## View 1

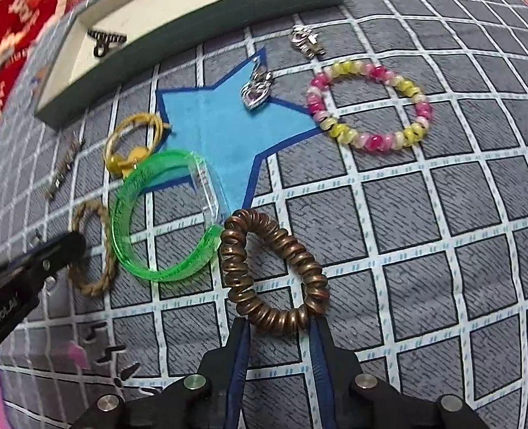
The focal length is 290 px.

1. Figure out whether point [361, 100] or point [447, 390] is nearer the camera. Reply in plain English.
The nearer to the camera, of point [447, 390] and point [361, 100], is point [447, 390].
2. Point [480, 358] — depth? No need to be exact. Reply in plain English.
The camera sees point [480, 358] at a depth of 98 mm.
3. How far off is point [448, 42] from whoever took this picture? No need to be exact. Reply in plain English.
The range from the camera to point [448, 42] is 154 mm.
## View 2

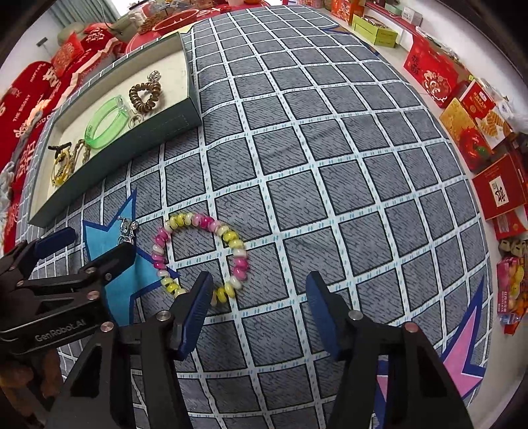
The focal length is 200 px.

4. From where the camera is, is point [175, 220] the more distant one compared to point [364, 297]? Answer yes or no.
Yes.
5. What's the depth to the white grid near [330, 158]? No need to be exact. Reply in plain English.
The depth of the white grid near [330, 158] is 139 mm.
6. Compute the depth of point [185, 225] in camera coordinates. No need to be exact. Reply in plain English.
Point [185, 225] is at a depth of 141 mm.
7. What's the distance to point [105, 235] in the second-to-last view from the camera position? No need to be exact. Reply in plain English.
From where the picture was taken, point [105, 235] in the second-to-last view is about 169 mm away.
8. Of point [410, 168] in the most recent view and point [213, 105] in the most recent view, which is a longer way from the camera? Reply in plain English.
When point [410, 168] in the most recent view and point [213, 105] in the most recent view are compared by camera distance, the farther is point [213, 105] in the most recent view.
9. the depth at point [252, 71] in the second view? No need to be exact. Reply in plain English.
From where the picture was taken, point [252, 71] in the second view is about 172 mm away.
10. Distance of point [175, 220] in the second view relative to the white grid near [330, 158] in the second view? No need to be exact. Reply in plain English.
In the real scene, the white grid near [330, 158] in the second view and point [175, 220] in the second view are separated by 122 mm, point to point.
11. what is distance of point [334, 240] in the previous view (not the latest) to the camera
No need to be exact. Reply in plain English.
The estimated depth of point [334, 240] in the previous view (not the latest) from the camera is 134 mm.
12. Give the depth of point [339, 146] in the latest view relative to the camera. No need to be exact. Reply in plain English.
Point [339, 146] in the latest view lies at roughly 140 mm from the camera.
